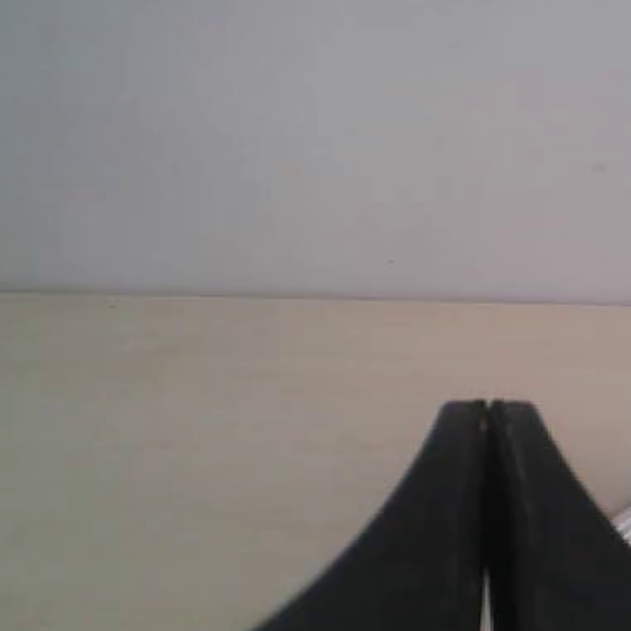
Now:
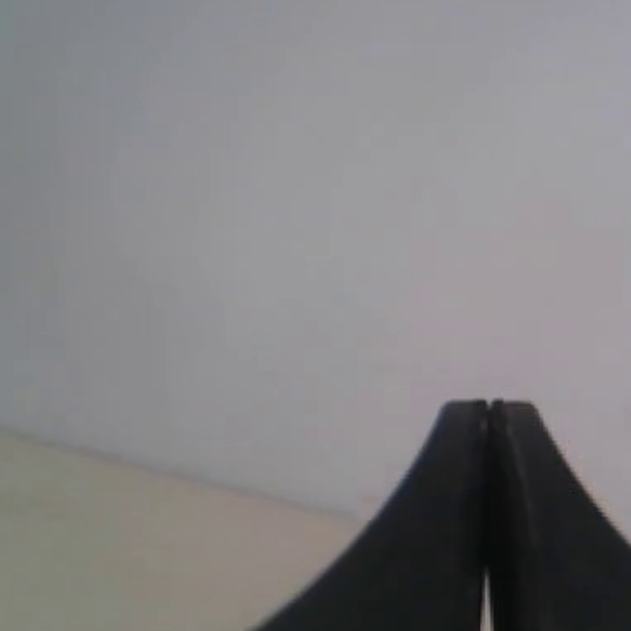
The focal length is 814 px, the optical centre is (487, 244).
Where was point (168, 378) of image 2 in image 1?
[281, 203]
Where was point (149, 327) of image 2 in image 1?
[248, 157]
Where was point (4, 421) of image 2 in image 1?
[151, 275]
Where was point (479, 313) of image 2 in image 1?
[567, 64]
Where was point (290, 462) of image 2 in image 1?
[419, 256]
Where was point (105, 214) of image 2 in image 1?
[168, 55]
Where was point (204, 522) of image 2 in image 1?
[355, 325]
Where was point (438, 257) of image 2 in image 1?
[509, 13]
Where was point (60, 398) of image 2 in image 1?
[192, 243]
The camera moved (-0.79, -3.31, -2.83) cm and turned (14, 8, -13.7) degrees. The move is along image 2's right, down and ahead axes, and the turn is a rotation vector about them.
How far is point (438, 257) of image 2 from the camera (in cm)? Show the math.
Same point in image 1: (509, 13)
Lens distortion: small
Without the rotation = (509, 13) rotated by (-14, -8, 13.7) degrees = (426, 214)
Parallax in y = 214 − 257 = -43 px
Pixels from centre = 214 − 244 = -30 px
Depth = (focal length × move down − pixels from centre × move ahead) ÷ parallax = (814 × (-3.31) − (-30) × (-2.83)) ÷ (-43) = (-2694.34 − 84.9) ÷ (-43) = -2779.24 ÷ (-43) = 64.6 cm
